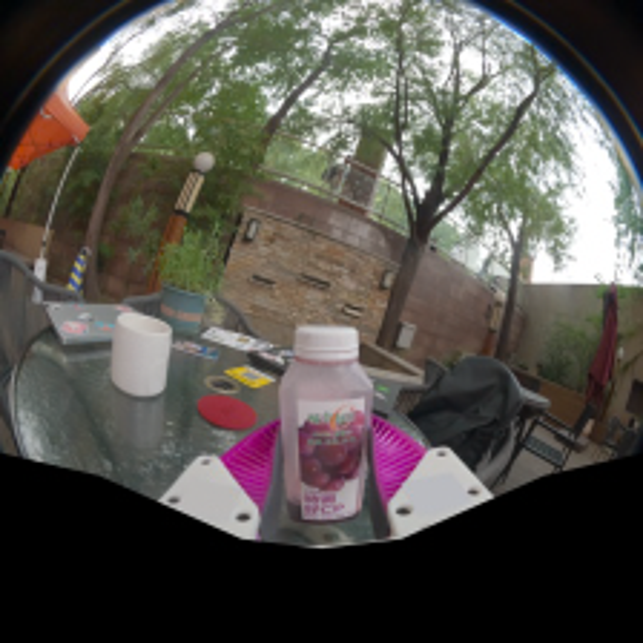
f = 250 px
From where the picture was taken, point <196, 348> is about 0.5 m away.
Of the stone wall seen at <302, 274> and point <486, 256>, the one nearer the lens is the stone wall seen at <302, 274>.
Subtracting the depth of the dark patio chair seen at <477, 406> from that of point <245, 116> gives 1.7 m.
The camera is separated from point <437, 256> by 4.1 m.
